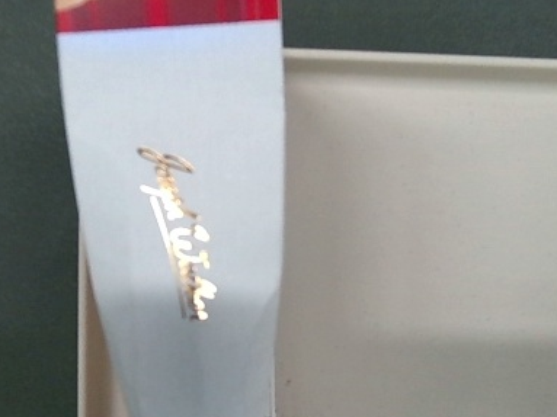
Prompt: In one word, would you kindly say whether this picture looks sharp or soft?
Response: Soft

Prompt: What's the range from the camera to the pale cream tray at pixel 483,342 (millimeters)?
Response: 214 mm

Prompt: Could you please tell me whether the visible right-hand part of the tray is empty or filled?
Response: It is empty

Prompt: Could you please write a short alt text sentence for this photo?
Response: A pale package with a red patterned end and shiny gold handwriting lies over a cream tray on a dark surface.

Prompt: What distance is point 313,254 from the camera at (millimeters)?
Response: 211 mm

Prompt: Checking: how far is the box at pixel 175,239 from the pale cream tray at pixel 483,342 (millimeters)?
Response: 160 mm

